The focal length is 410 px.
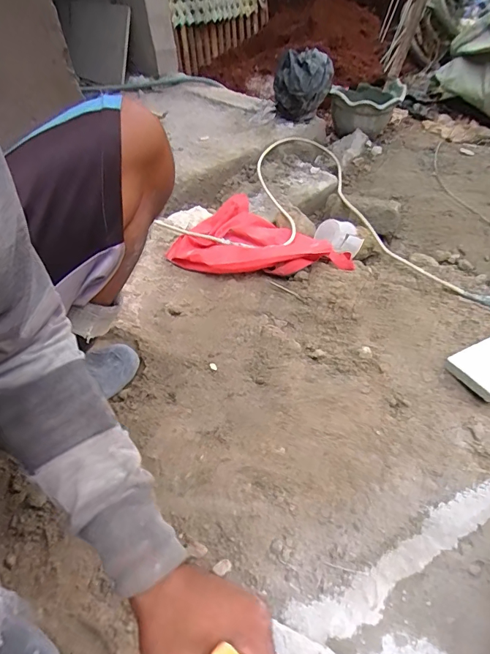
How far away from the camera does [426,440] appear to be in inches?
24.70

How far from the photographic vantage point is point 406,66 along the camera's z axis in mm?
2004

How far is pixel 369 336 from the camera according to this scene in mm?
842

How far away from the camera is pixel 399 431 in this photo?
2.095 ft

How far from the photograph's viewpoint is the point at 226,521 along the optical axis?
0.543 meters

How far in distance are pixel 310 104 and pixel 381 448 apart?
110.8 cm

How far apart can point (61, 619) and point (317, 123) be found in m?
1.424

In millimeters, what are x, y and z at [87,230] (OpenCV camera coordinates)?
(-169, -104, 443)

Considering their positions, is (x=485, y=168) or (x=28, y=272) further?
(x=485, y=168)

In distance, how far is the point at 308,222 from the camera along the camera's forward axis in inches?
44.41

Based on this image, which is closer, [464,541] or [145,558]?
[145,558]

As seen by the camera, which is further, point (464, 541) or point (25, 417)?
point (464, 541)

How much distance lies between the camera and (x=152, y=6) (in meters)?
1.574

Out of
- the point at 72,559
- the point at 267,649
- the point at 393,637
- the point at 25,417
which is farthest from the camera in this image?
the point at 72,559

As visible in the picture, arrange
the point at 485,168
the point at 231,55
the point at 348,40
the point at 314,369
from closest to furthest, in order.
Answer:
1. the point at 314,369
2. the point at 485,168
3. the point at 348,40
4. the point at 231,55

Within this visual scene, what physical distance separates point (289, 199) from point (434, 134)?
75.6 centimetres

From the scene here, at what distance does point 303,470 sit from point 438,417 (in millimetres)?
242

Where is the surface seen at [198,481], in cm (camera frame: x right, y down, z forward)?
(-6.5, 21.8, 58.0)

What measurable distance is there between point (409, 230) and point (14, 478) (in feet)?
3.586

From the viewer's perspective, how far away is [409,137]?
145.2 centimetres

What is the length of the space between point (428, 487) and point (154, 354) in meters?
0.487

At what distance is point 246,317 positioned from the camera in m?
0.855

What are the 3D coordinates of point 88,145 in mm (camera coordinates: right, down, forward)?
(-157, -182, 415)
